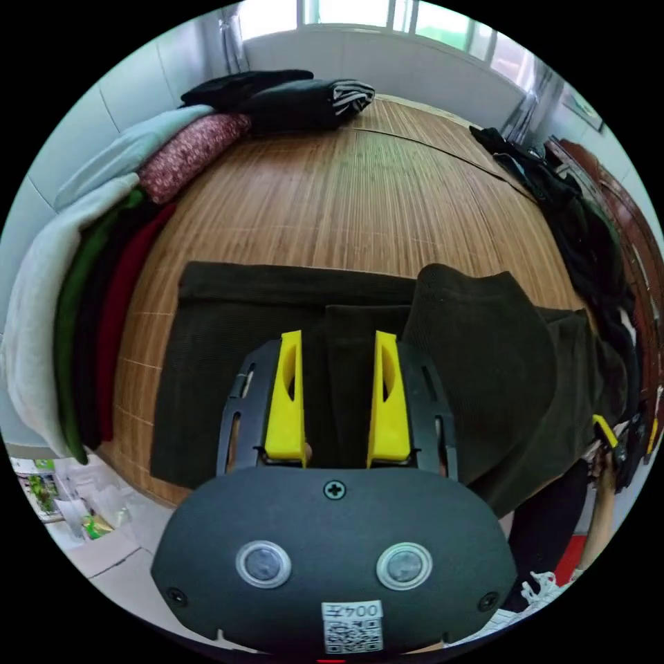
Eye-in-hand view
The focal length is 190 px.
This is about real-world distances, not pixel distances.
Measured point to point, the point at [290, 277] and the point at [382, 189] are 23.0 cm apart.
Measured point to point, the point at [407, 290] and the point at [492, 238] are 24.2 cm apart.
Measured point to point, the point at [182, 275] and the point at [326, 230] are 20.5 cm apart.
Relative to the camera, the point at [382, 189] sits at a depth of 26.9 cm.
The additional distance from the camera to the point at [492, 238], beyond the point at [182, 275], is 5.4 cm.
From where the picture was taken, the point at [407, 290] is about 21.0 cm away.
Between the point at [326, 230] and the point at [198, 302], the more distant from the lens is the point at [326, 230].
The estimated depth of the point at [290, 277] from the camera is 21.4 cm.
